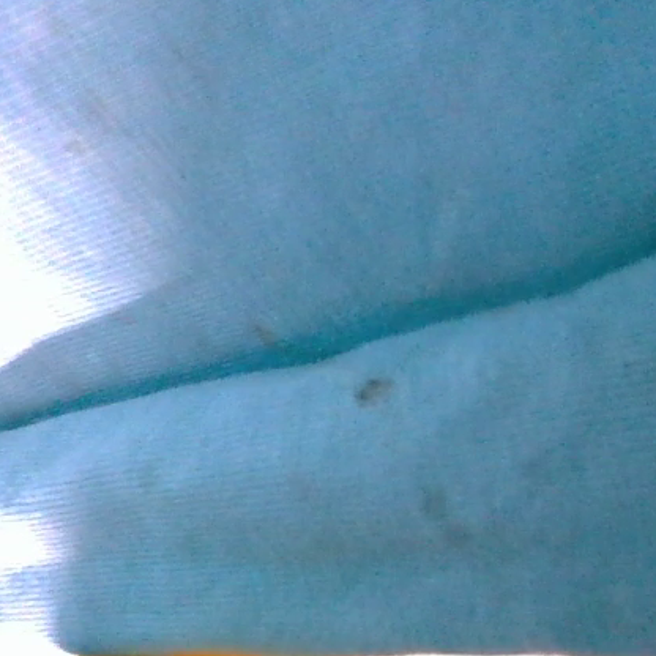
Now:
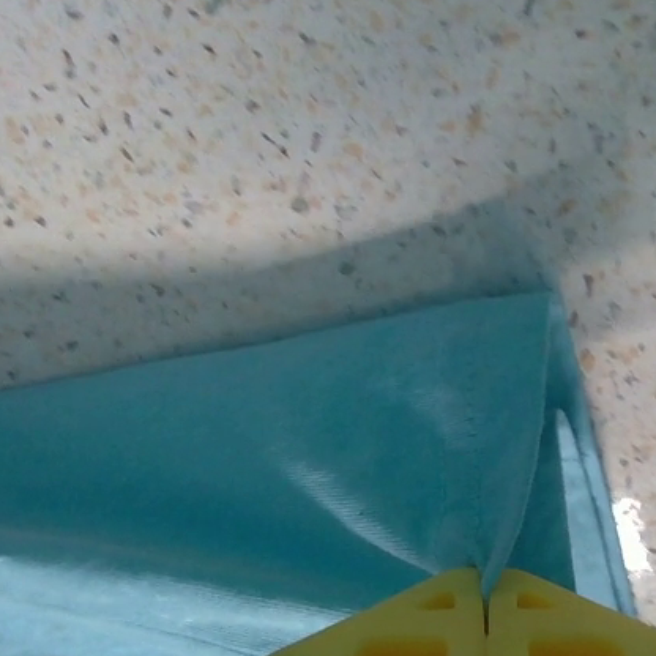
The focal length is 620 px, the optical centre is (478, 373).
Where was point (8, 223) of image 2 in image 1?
out of view
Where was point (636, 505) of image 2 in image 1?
out of view
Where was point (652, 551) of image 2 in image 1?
out of view
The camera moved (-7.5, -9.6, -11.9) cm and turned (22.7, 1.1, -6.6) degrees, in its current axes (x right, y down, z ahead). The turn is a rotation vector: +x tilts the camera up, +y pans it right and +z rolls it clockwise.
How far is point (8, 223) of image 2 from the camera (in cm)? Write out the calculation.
In image 1: out of view, so can't triangulate
Estimated depth: about 14.8 cm
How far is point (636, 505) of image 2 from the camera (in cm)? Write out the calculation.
In image 1: out of view, so can't triangulate
Estimated depth: about 15.3 cm
